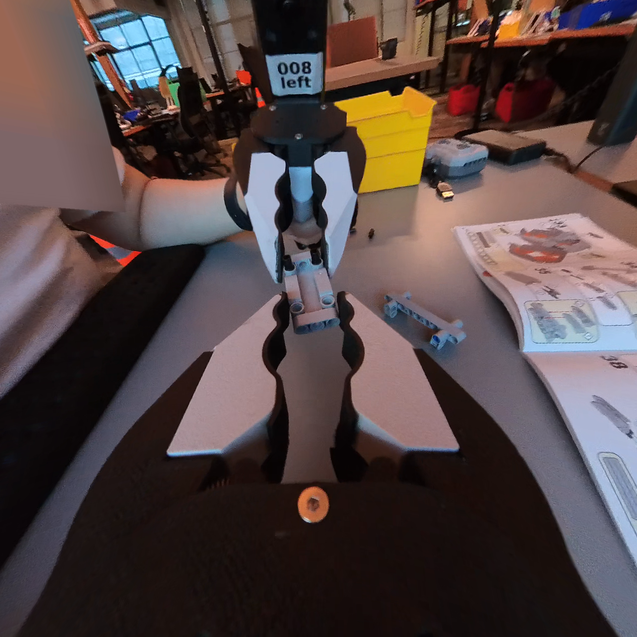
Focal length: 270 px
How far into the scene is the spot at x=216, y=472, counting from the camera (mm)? 62 millimetres
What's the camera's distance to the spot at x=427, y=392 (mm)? 78 millimetres
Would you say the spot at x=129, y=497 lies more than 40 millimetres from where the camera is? yes
